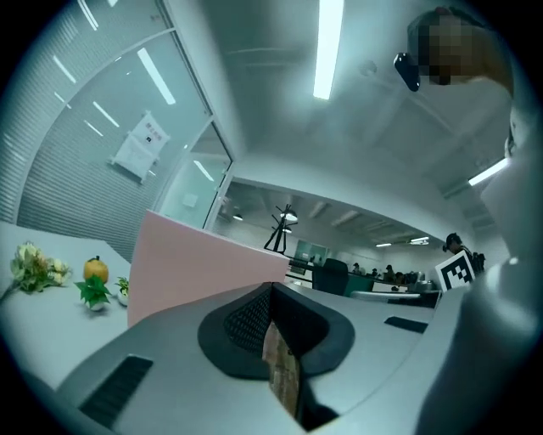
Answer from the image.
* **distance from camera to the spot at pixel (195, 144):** 1.38 m
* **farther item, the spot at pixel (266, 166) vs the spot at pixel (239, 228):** The spot at pixel (239, 228)
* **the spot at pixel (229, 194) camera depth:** 4.62 m
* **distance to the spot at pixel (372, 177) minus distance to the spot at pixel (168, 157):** 1.12 m
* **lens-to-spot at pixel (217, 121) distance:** 1.42 m
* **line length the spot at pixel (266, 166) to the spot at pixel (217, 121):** 1.16 m
